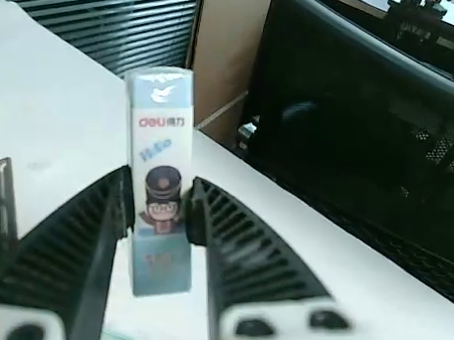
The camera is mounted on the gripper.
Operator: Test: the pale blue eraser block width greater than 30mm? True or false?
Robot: false
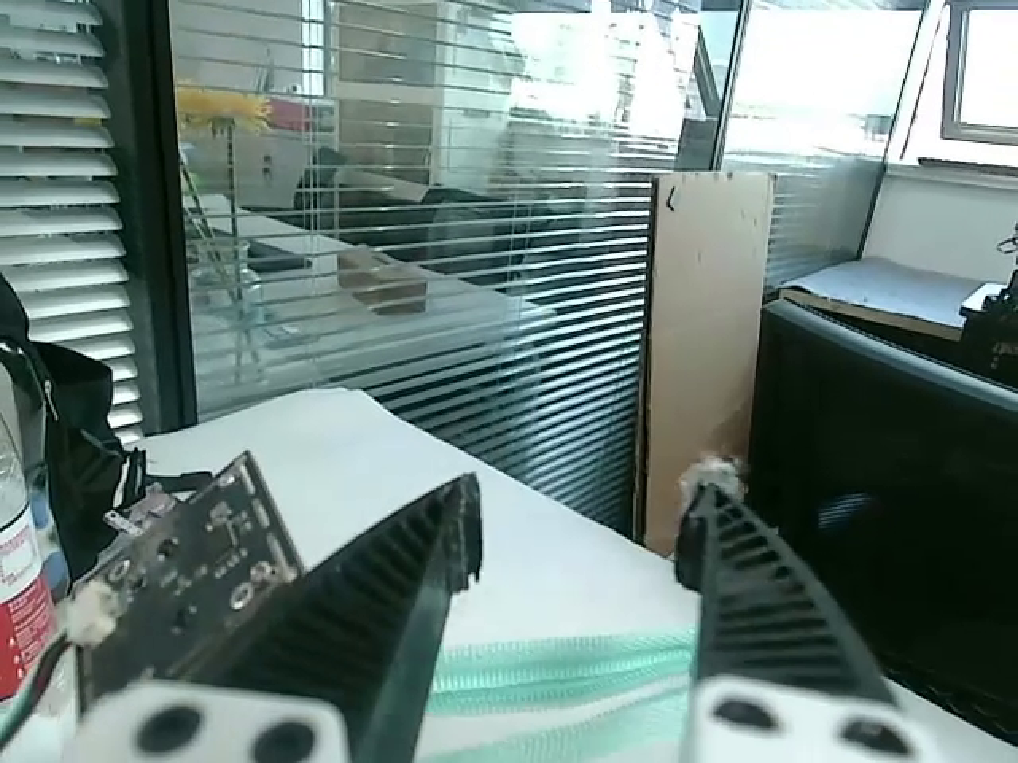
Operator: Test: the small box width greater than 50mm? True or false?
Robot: true
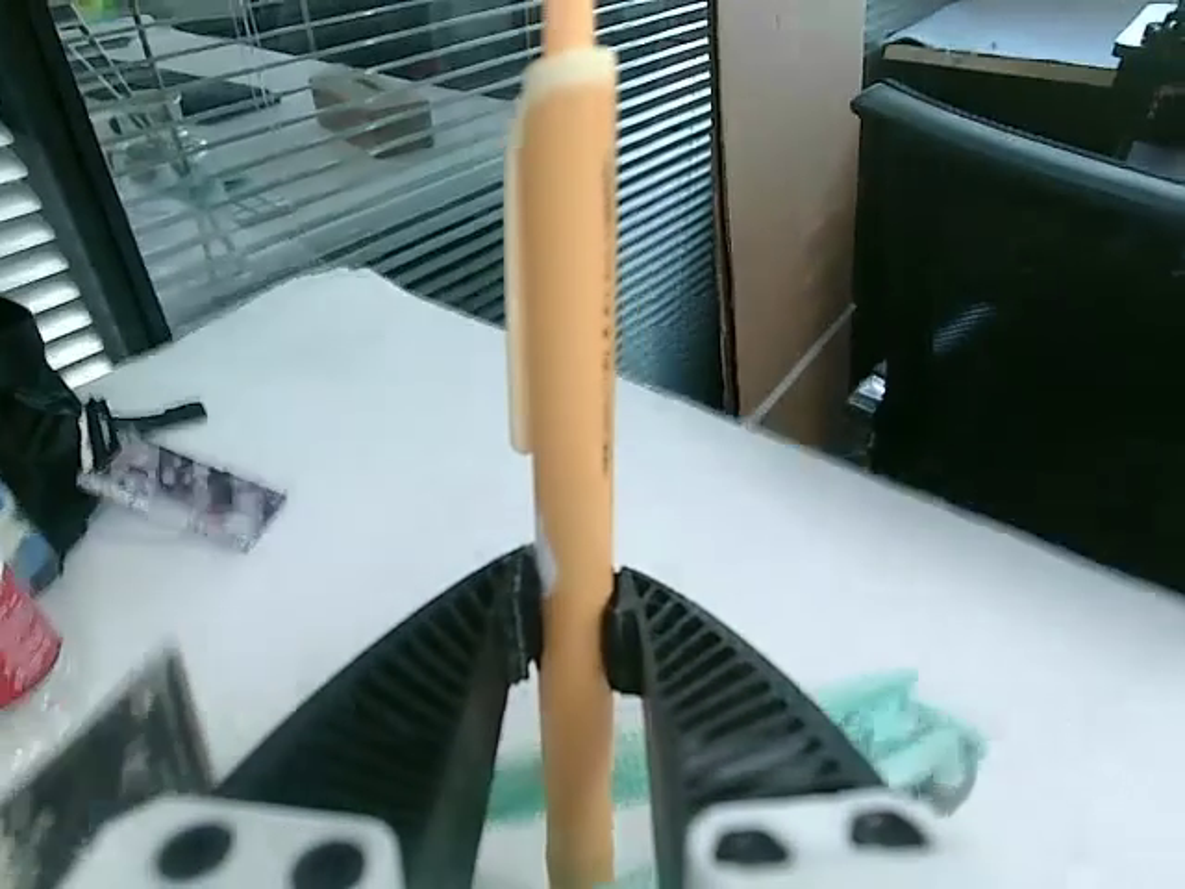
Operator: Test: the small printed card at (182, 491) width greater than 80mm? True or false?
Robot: false
